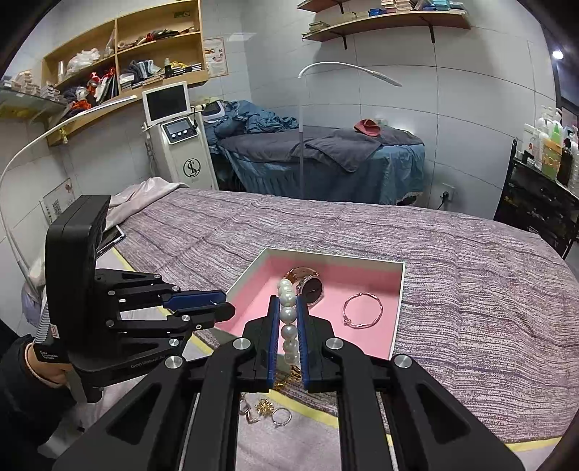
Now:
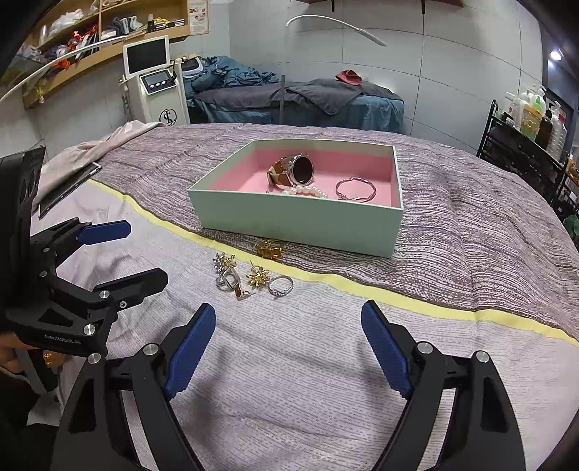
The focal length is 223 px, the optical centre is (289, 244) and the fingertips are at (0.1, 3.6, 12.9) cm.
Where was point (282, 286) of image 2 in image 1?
[283, 416]
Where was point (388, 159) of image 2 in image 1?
[397, 275]
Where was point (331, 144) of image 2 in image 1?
[342, 259]
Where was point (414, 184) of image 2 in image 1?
[423, 296]
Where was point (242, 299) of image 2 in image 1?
[251, 423]
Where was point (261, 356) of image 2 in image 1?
[261, 467]
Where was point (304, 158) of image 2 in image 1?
[314, 279]
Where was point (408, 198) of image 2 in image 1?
[414, 316]
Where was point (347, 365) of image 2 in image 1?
out of view
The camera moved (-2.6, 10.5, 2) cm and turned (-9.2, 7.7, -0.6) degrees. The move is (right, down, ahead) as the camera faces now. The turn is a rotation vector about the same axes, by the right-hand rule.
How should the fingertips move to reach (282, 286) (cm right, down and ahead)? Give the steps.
Same point in image 1: (283, 416)
Lens distortion: too large to triangulate
Depth by eye ≈ 16.8 cm
Right of the camera = (x − centre x) × depth / focal length = (282 − 289) × 16.8 / 223 = -0.5 cm
Down from the camera = (y − centre y) × depth / focal length = (286 − 244) × 16.8 / 223 = 3.2 cm
Offset = (right, down, depth) − fingertips = (-0.5, 3.2, 16.8) − (0.1, 3.6, 12.9) = (-0.6, -0.4, 3.9) cm
Is that point where the fingertips would close? no
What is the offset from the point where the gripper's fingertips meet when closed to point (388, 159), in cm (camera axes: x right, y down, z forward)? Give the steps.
Same point in image 1: (397, 275)
Lens distortion: too large to triangulate
Depth by eye ≈ 24.7 cm
Right of the camera ≈ 12.5 cm
Down from the camera ≈ -10.7 cm
Offset = (right, down, depth) − fingertips = (12.5, -10.7, 24.7) − (0.1, 3.6, 12.9) = (12.4, -14.3, 11.8) cm
Is that point where the fingertips would close? no
